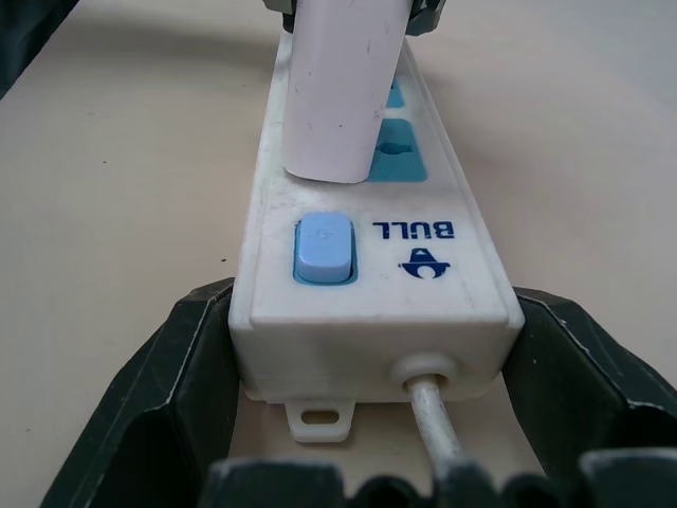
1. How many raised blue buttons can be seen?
There is one raised blue button.
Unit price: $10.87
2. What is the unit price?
The unit price is $10.87.
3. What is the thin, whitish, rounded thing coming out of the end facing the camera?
A power cord.
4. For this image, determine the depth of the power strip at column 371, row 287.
Around 0.083 metres.
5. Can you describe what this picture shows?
A white power strip with blue details lies on a pale surface between dark gripper fingers, with a light-coloured object held over its far part.
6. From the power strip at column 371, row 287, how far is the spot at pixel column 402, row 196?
Around 0.030 metres.
